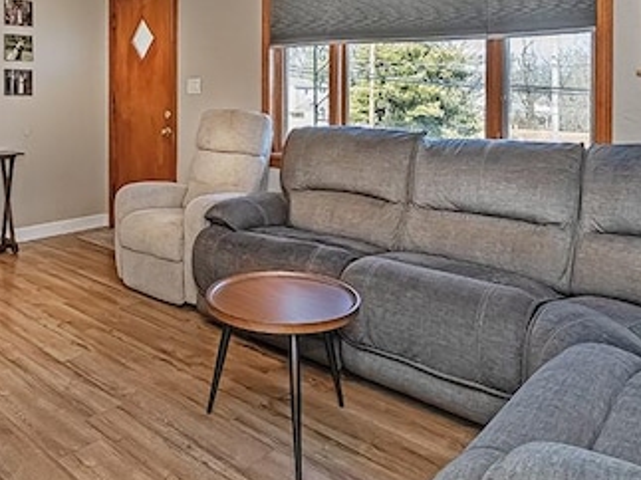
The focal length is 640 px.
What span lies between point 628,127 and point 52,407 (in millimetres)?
2836

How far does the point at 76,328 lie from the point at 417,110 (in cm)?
233

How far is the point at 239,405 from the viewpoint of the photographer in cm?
268

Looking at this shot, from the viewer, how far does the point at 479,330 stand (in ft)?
8.21

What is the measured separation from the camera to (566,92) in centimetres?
343

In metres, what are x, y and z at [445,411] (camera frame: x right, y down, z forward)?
(0.46, 0.65, 2.73)

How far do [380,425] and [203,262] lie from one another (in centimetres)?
130

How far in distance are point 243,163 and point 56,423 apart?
213 centimetres

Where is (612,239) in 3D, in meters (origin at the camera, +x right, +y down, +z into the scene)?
(1.11, -0.02, 2.76)

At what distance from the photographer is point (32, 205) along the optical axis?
5.20 m

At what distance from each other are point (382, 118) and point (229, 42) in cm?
134

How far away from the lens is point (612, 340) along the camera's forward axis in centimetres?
224

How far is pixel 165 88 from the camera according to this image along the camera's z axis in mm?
5074

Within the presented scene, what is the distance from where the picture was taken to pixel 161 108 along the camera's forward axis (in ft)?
16.9

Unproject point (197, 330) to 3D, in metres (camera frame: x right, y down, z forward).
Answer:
(-0.67, 0.48, 3.47)

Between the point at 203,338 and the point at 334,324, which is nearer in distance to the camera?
the point at 334,324

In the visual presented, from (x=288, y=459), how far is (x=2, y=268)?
2.99 meters

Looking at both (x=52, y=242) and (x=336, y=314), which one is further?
(x=52, y=242)

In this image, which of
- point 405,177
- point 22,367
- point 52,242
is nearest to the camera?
point 22,367

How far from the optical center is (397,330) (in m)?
2.69

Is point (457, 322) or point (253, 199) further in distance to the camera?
point (253, 199)

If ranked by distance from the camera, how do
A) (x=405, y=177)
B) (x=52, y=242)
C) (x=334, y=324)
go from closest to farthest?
(x=334, y=324) → (x=405, y=177) → (x=52, y=242)

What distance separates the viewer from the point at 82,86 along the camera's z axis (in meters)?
5.41
